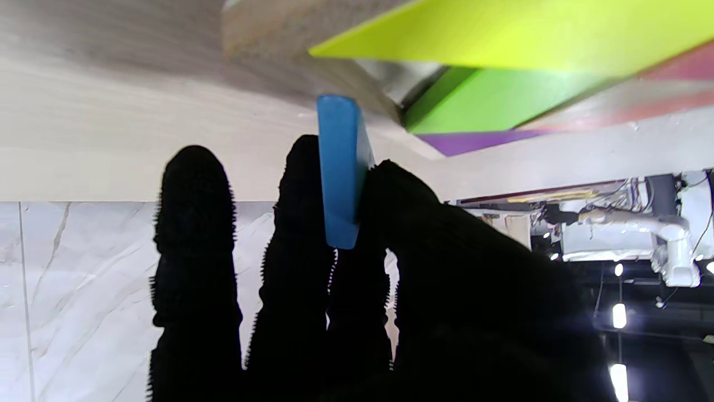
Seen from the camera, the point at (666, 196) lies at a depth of one hundred thirty-nine centimetres.
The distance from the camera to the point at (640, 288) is three hundred forty-two centimetres.
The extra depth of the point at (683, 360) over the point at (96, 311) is two hundred sixty-five centimetres.
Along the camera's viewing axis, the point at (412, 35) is six centimetres out.
